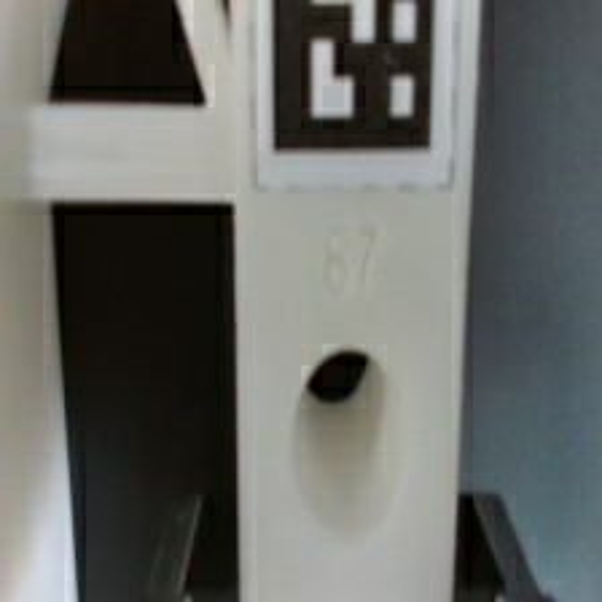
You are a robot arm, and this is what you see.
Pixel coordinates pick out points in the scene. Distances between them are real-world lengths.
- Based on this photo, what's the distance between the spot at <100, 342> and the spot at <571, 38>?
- 101 mm.
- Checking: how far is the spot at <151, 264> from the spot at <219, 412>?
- 22 mm.
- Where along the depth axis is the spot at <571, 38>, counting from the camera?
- 84 mm.
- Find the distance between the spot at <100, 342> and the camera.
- 89 mm.
